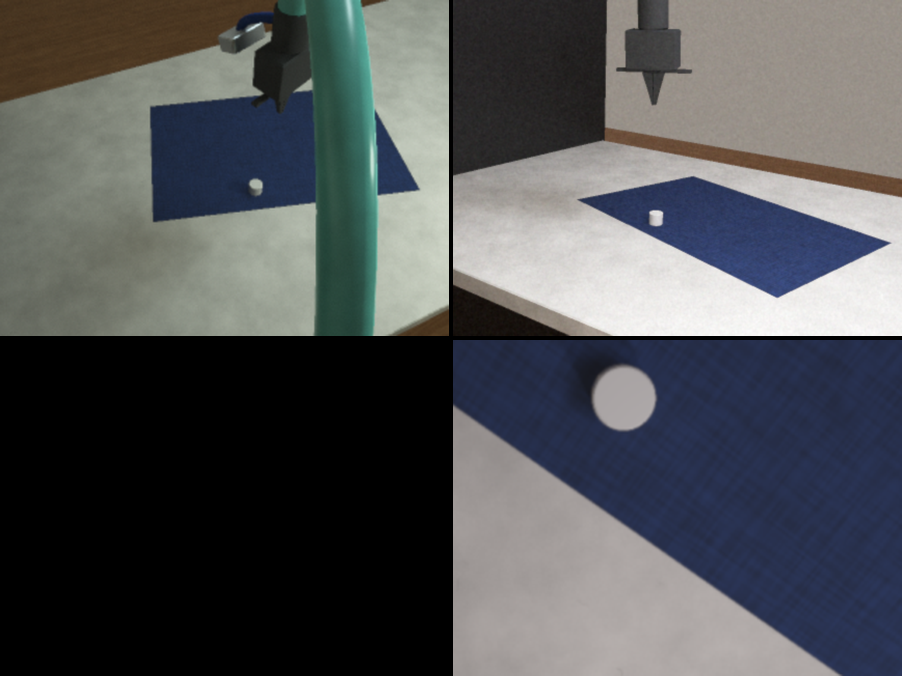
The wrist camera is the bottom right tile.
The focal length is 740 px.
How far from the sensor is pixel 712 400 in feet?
1.075

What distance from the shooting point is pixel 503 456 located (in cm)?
32.1

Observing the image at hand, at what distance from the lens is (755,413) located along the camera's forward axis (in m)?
0.331

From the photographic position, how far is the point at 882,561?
1.160 feet

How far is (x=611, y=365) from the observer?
0.319 m
